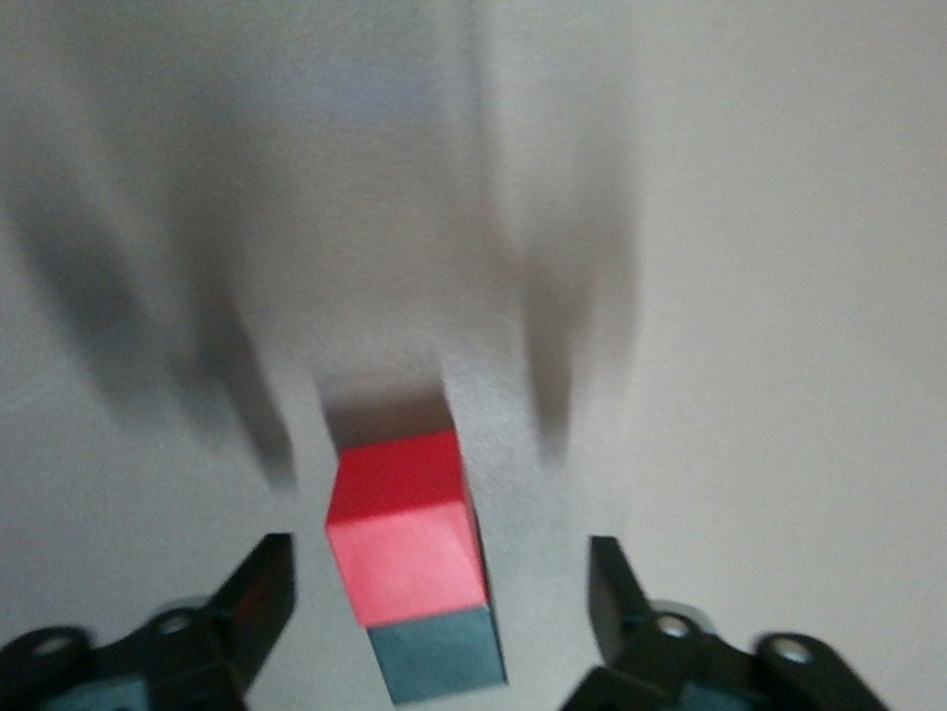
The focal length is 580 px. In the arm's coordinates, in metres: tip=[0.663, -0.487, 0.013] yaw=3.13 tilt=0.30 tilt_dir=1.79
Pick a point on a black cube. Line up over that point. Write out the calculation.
Black cube: at (437, 658)
Spot straight below the gripper: (441, 578)
Error right in the picture ≈ -0.002 m
Error up in the picture ≈ -0.006 m
Picture right, in the arm's axes = (cos(yaw), sin(yaw)) = (cos(3.13), sin(3.13)) = (-1.000, 0.012)
Picture up, in the arm's axes = (-sin(yaw), cos(yaw)) = (-0.012, -1.000)
Move = error right × picture right + error up × picture up = -0.002 × (-1.000, 0.012) + (-0.006) × (-0.012, -1.000) = (0.002, 0.006) m
New position = tip + move = (0.663, -0.487) + (0.002, 0.006) = (0.665, -0.481) m
Distance to move = √(0.002² + 0.006²) = 0.006 m
Lined up before the move (within 0.02 m)? 0.006 < 0.02, so yes
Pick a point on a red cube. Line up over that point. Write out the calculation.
Red cube: at (401, 519)
Spot straight below the gripper: (441, 578)
Error right in the picture ≈ -0.008 m
Error up in the picture ≈ 0.037 m
Picture right, in the arm's axes = (cos(yaw), sin(yaw)) = (cos(3.13), sin(3.13)) = (-1.000, 0.012)
Picture up, in the arm's axes = (-sin(yaw), cos(yaw)) = (-0.012, -1.000)
Move = error right × picture right + error up × picture up = -0.008 × (-1.000, 0.012) + 0.037 × (-0.012, -1.000) = (0.008, -0.037) m
New position = tip + move = (0.663, -0.487) + (0.008, -0.037) = (0.671, -0.524) m
Distance to move = √(0.008² + (-0.037)²) = 0.038 m
Lined up before the move (within 0.02 m)? 0.038 ≥ 0.02, so no
